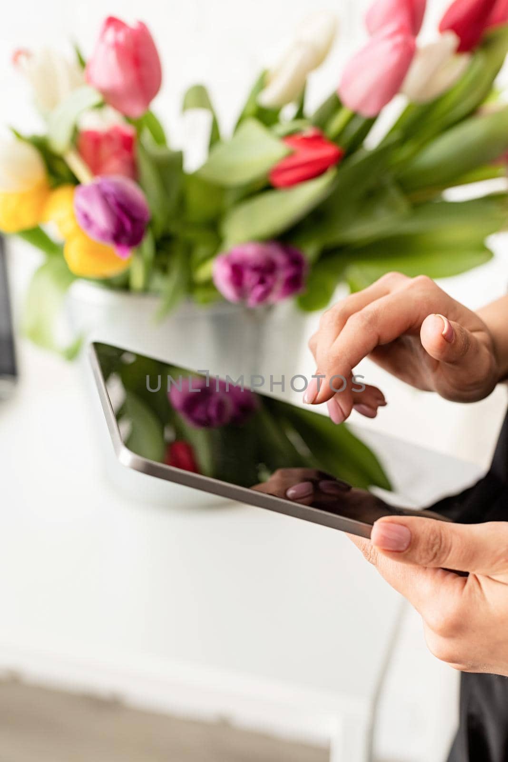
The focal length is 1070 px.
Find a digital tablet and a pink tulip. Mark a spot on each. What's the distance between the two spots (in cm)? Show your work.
Digital tablet: pixel (238, 440), depth: about 59.5 cm
Pink tulip: pixel (125, 67), depth: about 66.5 cm
Offset across the image: about 23.8 cm
Depth offset = 66.5 - 59.5 = 7.0 cm
Distance = sqrt(offset across the image^2 + depth offset^2) = sqrt(23.8^2 + 7.0^2) = 24.8 cm
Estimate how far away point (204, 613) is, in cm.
77.1
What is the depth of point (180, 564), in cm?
81.9
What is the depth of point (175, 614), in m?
0.77
